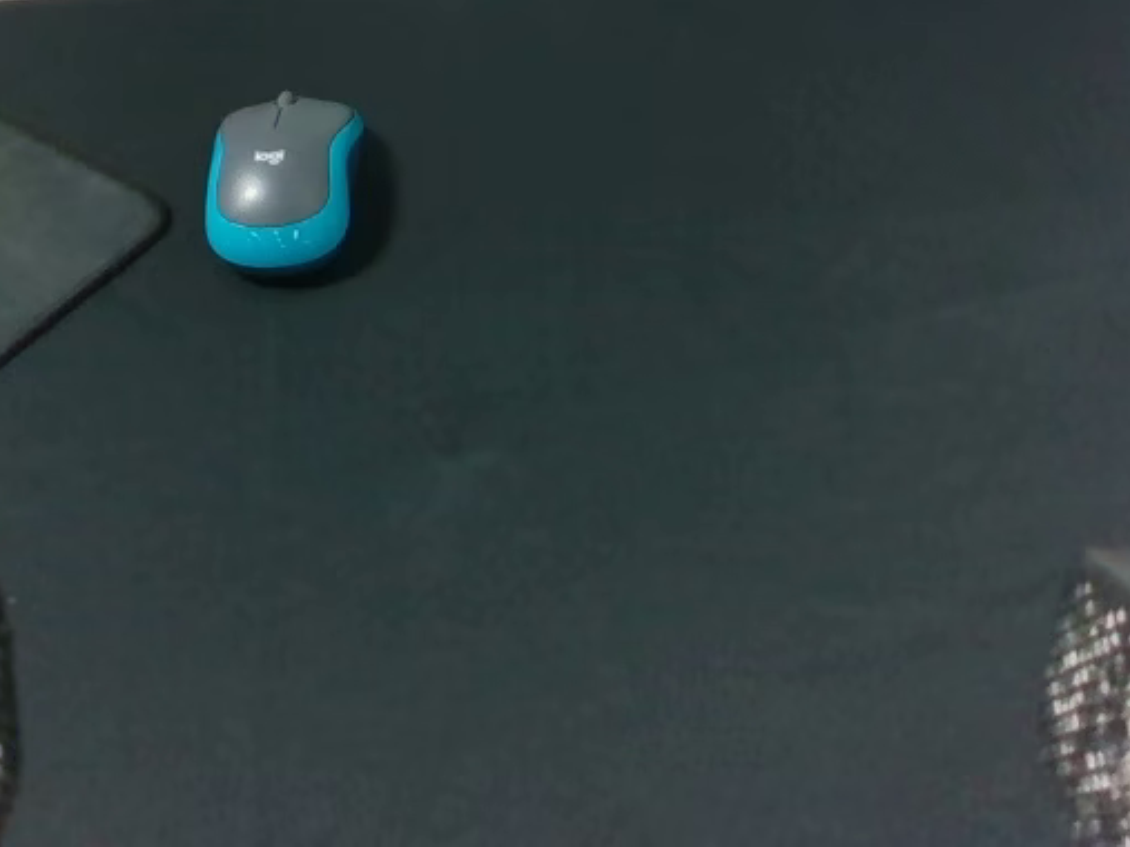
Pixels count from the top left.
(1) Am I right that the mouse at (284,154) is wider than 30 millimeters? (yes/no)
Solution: Yes
